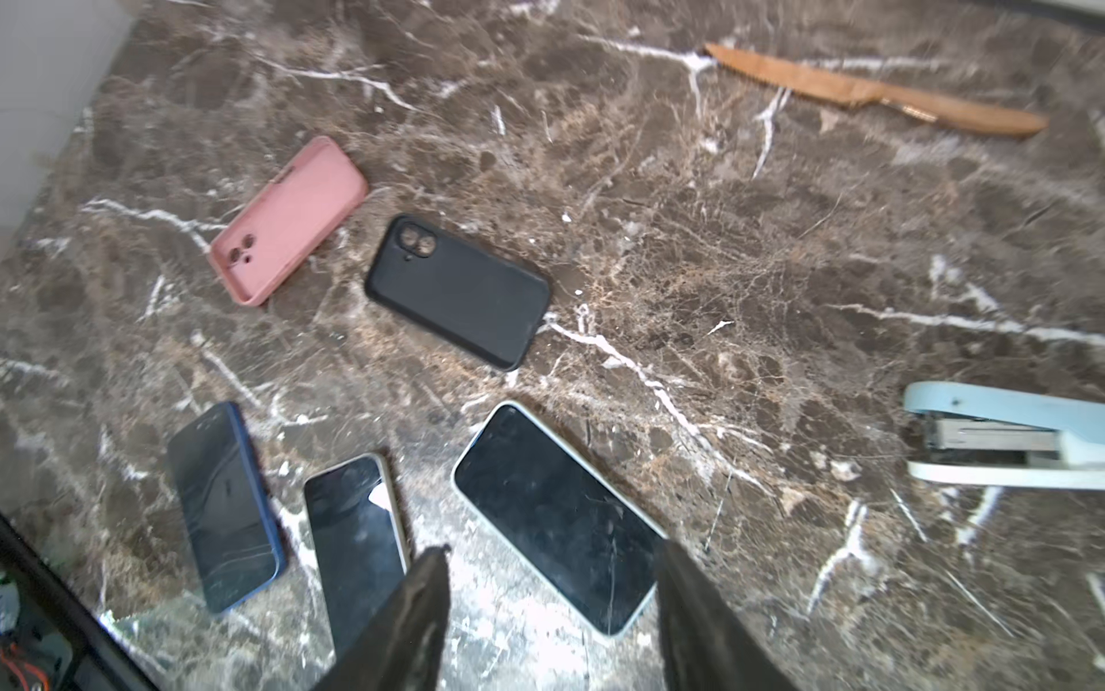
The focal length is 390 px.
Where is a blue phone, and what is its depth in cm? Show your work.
Pixel: (213, 464)
Endpoints: (198, 418), (250, 595)
Span in pixels = √((250 - 198)² + (595 - 418)²) = 184 px
Real span ≈ 14.6 cm
Distance = focal length × real span / span in pixels = 390 × 14.6 / 184 = 30.9 cm
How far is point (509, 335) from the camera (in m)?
0.294
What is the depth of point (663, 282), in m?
0.278
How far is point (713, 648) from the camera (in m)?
0.063
